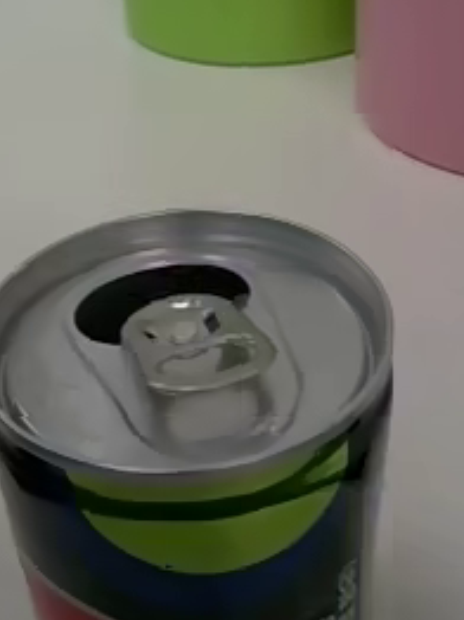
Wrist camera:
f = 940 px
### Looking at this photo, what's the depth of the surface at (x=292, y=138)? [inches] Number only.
15.0

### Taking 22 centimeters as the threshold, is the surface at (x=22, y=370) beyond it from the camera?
no

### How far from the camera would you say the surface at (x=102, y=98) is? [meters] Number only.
0.422

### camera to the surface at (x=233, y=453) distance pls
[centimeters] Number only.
10.1

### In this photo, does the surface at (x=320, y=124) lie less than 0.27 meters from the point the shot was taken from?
no

